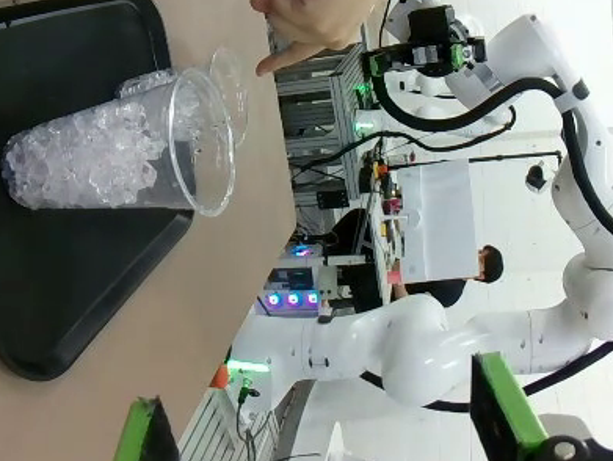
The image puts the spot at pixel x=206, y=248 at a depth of 68.4cm.
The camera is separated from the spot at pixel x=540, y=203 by 425.9cm.
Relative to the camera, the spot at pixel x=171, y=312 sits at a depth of 59.1cm.
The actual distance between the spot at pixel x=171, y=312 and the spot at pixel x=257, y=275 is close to 28.2cm.
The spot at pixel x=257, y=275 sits 86.4cm from the camera.
